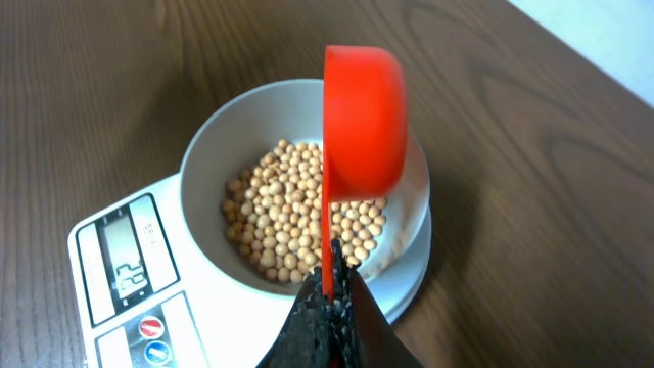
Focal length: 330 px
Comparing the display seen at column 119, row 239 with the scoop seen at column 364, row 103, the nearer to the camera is the scoop.
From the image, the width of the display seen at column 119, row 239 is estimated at 2 centimetres.
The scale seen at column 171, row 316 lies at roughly 19 centimetres from the camera.
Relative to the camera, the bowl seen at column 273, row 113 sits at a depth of 20 centimetres.
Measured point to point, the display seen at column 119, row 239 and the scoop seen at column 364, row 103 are 19 centimetres apart.
